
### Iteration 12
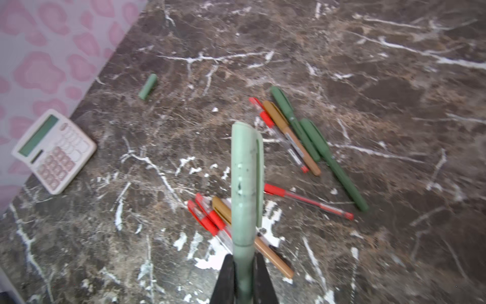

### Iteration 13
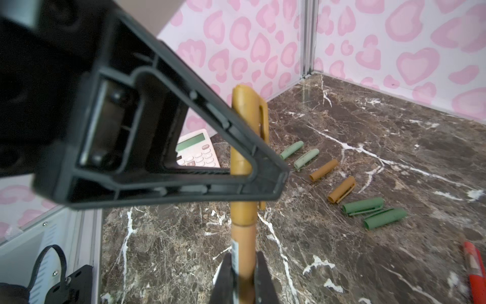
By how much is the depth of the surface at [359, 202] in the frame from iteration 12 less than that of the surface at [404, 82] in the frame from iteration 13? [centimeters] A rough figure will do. 20 centimetres.
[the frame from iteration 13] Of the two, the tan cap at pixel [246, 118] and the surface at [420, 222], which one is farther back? The surface at [420, 222].
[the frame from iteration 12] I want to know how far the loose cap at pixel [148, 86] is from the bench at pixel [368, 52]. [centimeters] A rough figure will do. Roughly 42 centimetres.
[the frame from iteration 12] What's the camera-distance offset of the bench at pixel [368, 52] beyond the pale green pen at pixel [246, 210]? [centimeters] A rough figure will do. Roughly 20 centimetres.
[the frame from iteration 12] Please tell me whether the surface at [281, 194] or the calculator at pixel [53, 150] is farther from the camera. The calculator at pixel [53, 150].
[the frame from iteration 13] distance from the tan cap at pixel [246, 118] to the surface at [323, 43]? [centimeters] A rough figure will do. Roughly 61 centimetres.
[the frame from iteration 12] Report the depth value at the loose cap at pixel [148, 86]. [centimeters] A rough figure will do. Roughly 37 centimetres.
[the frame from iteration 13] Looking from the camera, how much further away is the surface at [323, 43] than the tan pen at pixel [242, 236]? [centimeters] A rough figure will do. Roughly 46 centimetres.
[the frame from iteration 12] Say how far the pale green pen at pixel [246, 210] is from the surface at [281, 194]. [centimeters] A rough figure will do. Roughly 16 centimetres.
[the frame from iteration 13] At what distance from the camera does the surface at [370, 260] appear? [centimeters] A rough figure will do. Roughly 23 centimetres.
